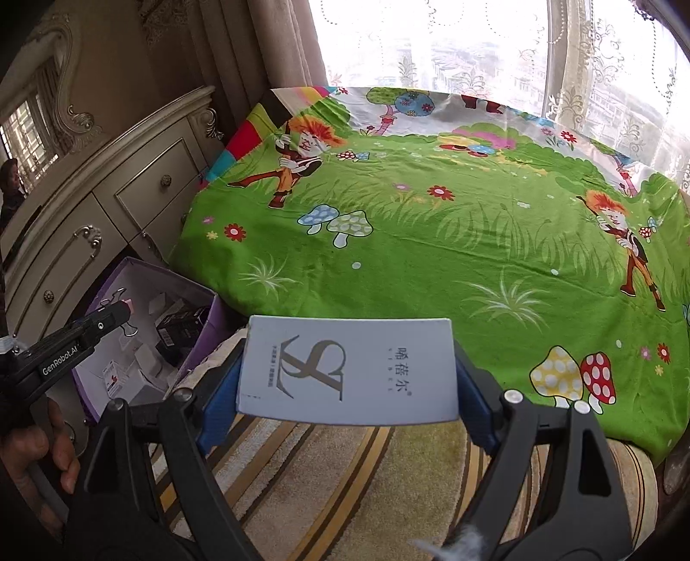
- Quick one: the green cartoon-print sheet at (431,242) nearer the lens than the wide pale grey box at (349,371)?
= No.
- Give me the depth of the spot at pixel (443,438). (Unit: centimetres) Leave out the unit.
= 14.1
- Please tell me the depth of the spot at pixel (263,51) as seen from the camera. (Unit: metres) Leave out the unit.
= 0.392
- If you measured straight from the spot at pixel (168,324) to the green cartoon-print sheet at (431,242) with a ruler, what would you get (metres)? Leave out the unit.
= 0.348
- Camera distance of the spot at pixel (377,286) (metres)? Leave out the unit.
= 0.260
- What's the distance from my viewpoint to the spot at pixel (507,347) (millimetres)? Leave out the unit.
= 197
